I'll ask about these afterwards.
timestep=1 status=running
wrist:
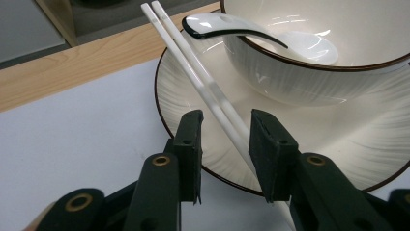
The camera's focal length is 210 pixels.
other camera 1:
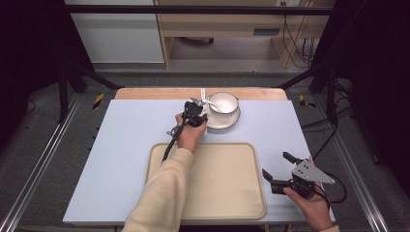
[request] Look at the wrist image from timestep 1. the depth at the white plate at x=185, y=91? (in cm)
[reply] 16.7
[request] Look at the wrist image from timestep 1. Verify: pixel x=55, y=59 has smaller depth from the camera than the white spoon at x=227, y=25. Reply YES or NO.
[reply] NO
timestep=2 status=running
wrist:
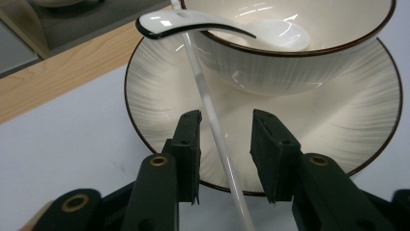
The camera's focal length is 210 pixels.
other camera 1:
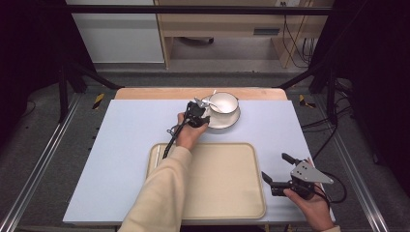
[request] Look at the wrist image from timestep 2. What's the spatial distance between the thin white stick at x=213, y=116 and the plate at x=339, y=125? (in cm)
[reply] 9.1
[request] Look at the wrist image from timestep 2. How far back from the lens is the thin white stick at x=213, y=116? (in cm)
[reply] 9.9
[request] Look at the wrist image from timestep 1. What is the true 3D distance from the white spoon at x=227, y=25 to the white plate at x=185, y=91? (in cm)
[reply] 7.7
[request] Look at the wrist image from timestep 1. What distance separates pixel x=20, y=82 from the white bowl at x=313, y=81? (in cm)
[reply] 29.7
